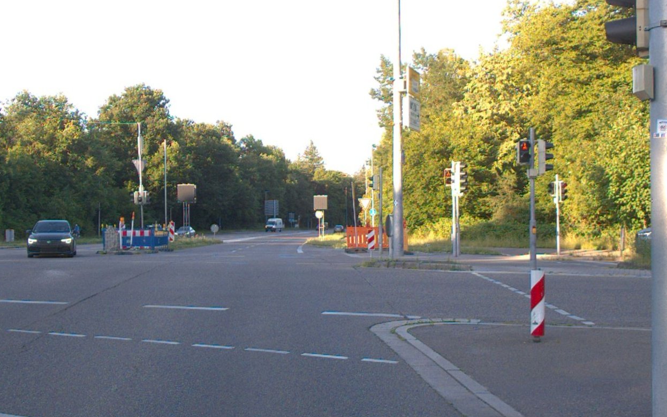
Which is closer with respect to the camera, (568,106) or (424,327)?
(424,327)

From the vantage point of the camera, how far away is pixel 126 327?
11439mm

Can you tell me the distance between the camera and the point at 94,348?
31.5 feet

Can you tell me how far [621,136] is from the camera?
145 feet

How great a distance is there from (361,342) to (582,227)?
3874cm

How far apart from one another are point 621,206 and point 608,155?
2559mm

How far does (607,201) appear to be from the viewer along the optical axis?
4530 centimetres

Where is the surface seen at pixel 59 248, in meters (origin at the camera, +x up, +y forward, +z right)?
(-1.48, 33.35, -10.78)

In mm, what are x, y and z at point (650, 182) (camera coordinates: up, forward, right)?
(1376, 49881, 17667)

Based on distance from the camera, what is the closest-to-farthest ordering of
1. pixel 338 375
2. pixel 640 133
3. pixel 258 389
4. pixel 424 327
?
pixel 258 389
pixel 338 375
pixel 424 327
pixel 640 133

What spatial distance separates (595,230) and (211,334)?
37.6 meters

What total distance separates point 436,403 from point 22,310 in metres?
8.76

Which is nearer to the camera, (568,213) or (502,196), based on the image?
(568,213)

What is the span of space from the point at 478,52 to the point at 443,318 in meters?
57.5

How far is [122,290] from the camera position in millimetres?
17019

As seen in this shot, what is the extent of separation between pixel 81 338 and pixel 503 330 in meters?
5.37

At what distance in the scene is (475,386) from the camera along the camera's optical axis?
794 centimetres

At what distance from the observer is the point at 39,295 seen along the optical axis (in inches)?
635

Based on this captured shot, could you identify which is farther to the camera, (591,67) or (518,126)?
(518,126)

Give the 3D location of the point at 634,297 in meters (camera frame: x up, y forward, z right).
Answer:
(-1.45, 15.09, 5.10)

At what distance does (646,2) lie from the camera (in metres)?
6.43

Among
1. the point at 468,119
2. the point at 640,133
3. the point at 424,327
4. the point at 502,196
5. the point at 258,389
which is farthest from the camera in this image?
the point at 468,119

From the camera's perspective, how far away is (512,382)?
316 inches
